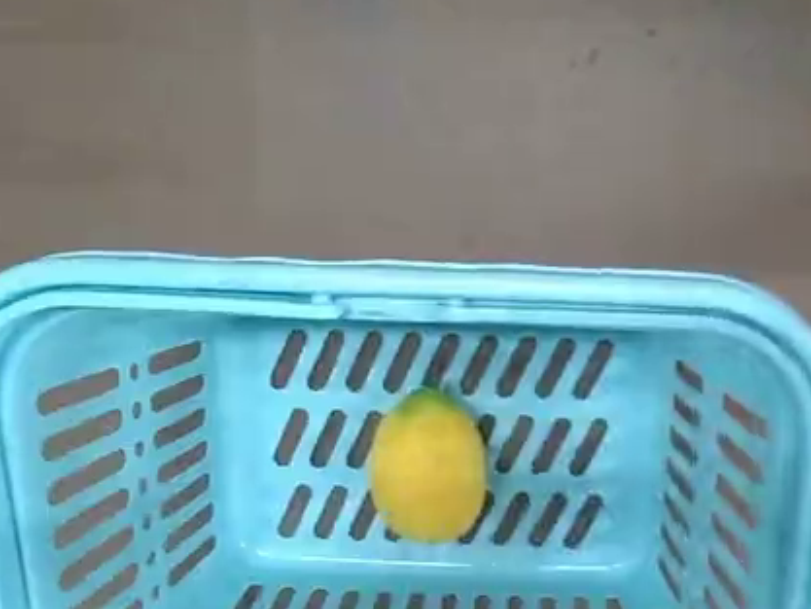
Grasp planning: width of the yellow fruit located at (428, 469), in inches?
About 2.6 in.
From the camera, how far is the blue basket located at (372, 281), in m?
About 0.245 m.
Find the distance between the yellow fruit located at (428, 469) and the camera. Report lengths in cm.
About 39.1 cm.
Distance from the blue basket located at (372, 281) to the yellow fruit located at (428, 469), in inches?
About 6.5 in.
